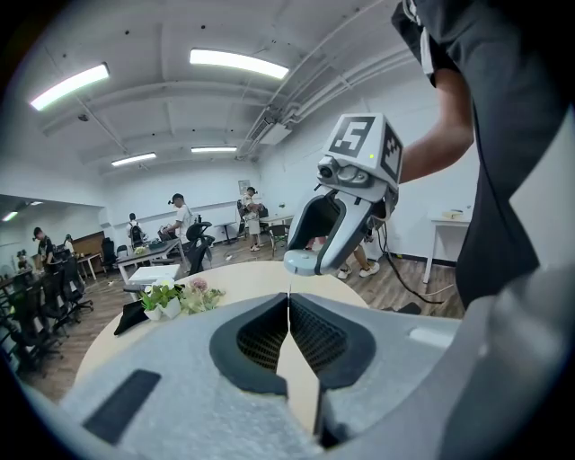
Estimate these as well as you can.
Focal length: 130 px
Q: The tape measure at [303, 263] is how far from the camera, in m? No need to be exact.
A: 0.15
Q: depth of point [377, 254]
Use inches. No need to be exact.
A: 80
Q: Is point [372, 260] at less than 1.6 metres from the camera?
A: no
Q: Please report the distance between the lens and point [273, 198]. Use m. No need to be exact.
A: 4.66
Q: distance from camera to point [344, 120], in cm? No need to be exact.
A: 14
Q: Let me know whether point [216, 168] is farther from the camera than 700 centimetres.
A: no
